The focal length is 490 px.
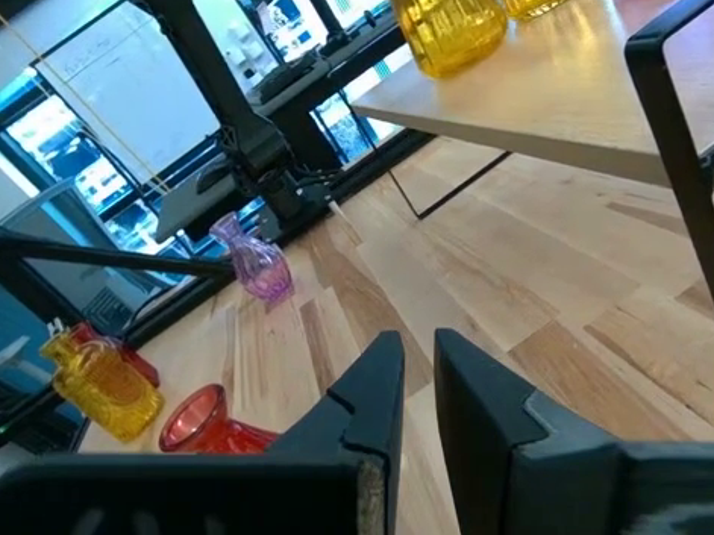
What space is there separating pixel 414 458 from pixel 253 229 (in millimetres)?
566

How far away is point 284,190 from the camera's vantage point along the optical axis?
744 millimetres

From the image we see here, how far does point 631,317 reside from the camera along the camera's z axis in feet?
0.921

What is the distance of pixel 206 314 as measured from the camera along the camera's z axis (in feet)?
2.333

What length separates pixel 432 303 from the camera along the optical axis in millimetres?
407

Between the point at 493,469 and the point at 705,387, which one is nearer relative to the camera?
the point at 493,469

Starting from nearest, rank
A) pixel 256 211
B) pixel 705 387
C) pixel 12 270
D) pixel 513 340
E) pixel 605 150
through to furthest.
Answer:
pixel 605 150, pixel 705 387, pixel 513 340, pixel 12 270, pixel 256 211

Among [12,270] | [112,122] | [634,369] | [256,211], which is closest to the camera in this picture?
[634,369]

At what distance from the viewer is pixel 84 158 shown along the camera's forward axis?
3360 millimetres

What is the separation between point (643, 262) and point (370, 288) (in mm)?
251

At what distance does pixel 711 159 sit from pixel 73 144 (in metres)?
3.850

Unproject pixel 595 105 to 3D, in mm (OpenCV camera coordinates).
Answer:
(87, -59, 177)

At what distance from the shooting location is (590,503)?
43mm

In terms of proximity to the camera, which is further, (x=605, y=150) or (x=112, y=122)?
(x=112, y=122)

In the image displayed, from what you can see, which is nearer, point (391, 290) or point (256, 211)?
point (391, 290)

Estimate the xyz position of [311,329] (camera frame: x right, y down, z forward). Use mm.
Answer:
(-45, 62, 493)

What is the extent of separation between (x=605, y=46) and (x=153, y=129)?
351.0 cm

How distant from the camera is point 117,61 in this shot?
10.234ft

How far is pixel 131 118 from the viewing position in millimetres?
3261

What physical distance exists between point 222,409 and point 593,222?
0.295m

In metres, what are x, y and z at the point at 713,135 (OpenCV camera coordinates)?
(0.091, -0.034, 0.122)

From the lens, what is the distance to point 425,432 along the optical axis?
0.304 meters

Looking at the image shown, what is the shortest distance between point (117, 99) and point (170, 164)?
50.8 centimetres
